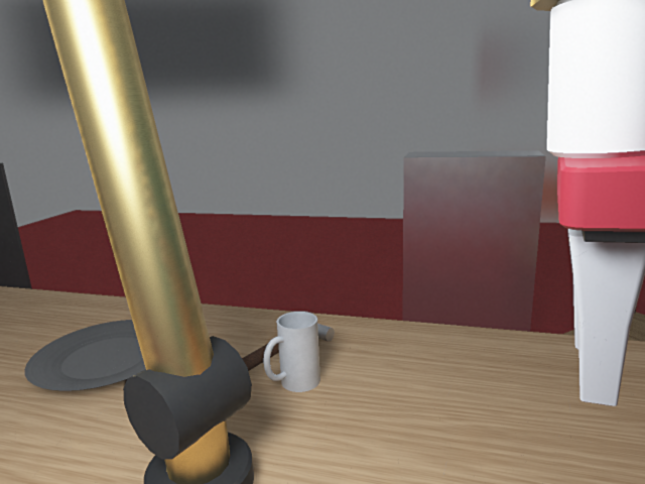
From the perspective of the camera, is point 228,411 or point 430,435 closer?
point 228,411

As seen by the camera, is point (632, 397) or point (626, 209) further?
point (632, 397)

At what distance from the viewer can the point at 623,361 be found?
239 millimetres

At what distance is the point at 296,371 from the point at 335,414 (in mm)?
92

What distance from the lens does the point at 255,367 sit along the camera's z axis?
0.85 meters

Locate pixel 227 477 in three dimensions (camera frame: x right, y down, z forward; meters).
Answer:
(-0.110, 0.272, 0.553)

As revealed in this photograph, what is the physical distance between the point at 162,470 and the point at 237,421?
0.493 feet

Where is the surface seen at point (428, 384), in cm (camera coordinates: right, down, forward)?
(17.2, 23.0, 77.4)

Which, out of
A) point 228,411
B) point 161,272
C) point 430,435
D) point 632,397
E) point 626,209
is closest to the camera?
point 626,209

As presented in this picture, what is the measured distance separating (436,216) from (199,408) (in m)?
1.79

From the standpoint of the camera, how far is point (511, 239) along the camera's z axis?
82.32 inches

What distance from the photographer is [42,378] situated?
81.5 cm

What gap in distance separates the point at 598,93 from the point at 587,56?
17mm

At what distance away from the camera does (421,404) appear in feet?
2.38

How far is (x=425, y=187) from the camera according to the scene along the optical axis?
83.81 inches

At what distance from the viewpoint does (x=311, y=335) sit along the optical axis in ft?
2.47

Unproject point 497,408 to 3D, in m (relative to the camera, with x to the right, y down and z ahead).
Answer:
(0.258, 0.246, 0.708)

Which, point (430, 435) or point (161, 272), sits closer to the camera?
point (161, 272)

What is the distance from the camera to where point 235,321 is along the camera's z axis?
1.03 meters

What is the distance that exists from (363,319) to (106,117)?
0.69 metres

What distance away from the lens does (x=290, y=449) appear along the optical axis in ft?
2.11

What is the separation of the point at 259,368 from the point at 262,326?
6.55 inches

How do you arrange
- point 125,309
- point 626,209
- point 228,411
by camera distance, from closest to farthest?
1. point 626,209
2. point 228,411
3. point 125,309
